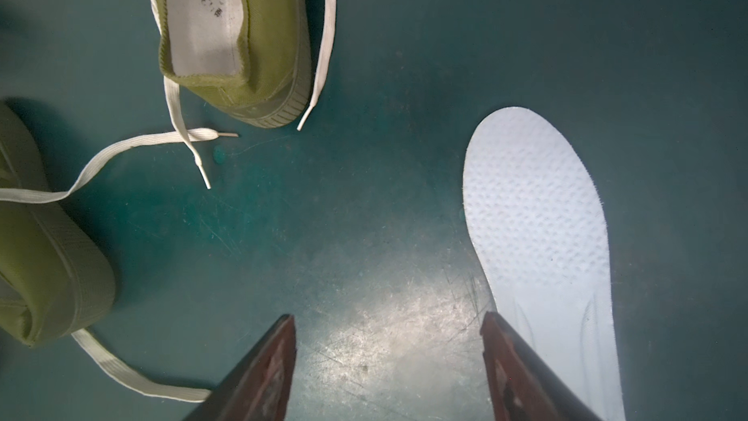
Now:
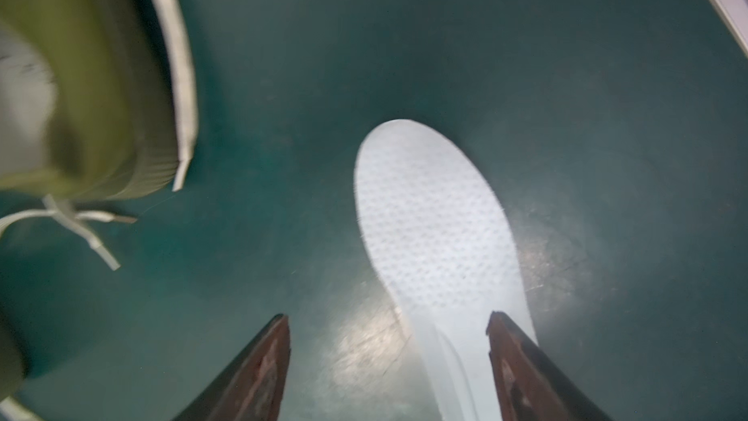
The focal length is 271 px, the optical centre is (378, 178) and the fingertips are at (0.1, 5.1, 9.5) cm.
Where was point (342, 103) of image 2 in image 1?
[465, 84]
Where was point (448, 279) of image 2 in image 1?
[535, 259]
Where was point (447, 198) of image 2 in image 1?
[549, 185]
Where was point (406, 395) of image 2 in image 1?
[465, 367]
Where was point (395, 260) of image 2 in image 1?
[489, 231]
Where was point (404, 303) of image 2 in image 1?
[492, 272]
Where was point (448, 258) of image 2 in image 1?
[539, 239]
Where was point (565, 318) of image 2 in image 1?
[639, 316]
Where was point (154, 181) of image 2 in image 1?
[287, 116]
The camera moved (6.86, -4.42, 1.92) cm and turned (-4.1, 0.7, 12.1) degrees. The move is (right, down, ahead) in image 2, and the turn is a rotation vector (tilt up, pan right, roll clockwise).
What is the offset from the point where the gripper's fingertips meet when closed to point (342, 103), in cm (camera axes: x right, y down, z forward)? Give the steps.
In image 1: (465, 84)
Lens distortion: small
Without the rotation = (465, 84) rotated by (4.1, -0.7, -12.1) degrees = (440, 46)
Shift in x = 440 - 342 = 98 px
Pixels from centre = 440 - 378 = 62 px
Depth = (focal length * move right - pixels from centre * move ahead) / shift = (271 * 6.86 - 62 * 1.92) / 98 = (1859.06 - 119.04) / 98 = 1740.02 / 98 = 17.8 cm
Right of the camera ≈ -2.4 cm
Down from the camera ≈ -4.6 cm
From the fingertips = (right, down, depth) - fingertips = (-2.4, -4.6, 17.8) - (0.1, 5.1, 9.5) = (-2.5, -9.7, 8.3) cm
Would the fingertips close on that exact spot? no
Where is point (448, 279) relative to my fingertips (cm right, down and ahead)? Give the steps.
In image 1: (535, 259)
Lens distortion: small
Without the rotation = (535, 259) rotated by (4.1, -0.7, -12.1) degrees = (540, 205)
Shift in x = 540 - 448 = 92 px
Pixels from centre = 540 - 378 = 162 px
Depth = (focal length * move right - pixels from centre * move ahead) / shift = (271 * 6.86 - 162 * 1.92) / 92 = (1859.06 - 311.04) / 92 = 1548.02 / 92 = 16.8 cm
Right of the camera ≈ 4.3 cm
Down from the camera ≈ 5.8 cm
From the fingertips = (right, down, depth) - fingertips = (4.3, 5.8, 16.8) - (0.1, 5.1, 9.5) = (4.2, 0.7, 7.3) cm
Would the fingertips close on that exact spot? no
